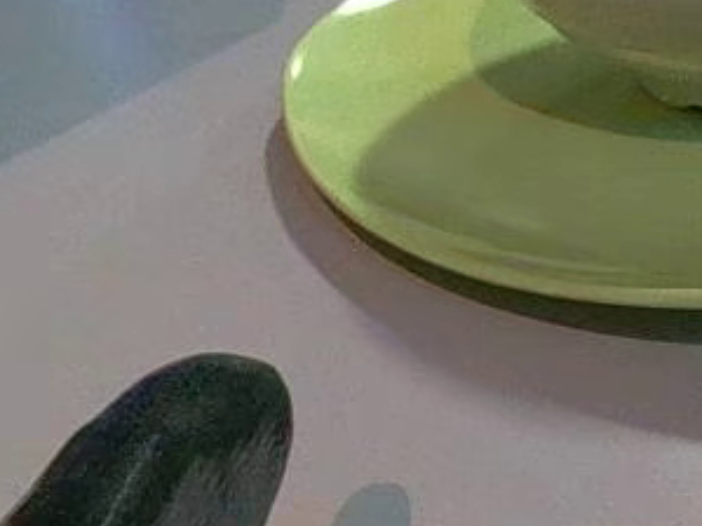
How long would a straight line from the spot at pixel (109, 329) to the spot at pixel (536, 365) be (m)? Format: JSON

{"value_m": 0.099}

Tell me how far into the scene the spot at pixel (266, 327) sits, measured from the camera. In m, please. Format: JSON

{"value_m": 0.208}

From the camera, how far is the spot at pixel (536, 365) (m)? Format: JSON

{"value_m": 0.177}

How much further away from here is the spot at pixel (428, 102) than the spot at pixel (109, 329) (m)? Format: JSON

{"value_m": 0.038}

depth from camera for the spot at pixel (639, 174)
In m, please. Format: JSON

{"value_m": 0.217}

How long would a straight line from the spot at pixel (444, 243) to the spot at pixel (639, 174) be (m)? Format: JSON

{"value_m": 0.054}

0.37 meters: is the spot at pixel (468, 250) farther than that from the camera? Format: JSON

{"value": false}

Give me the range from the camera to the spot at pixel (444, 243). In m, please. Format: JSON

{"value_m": 0.195}

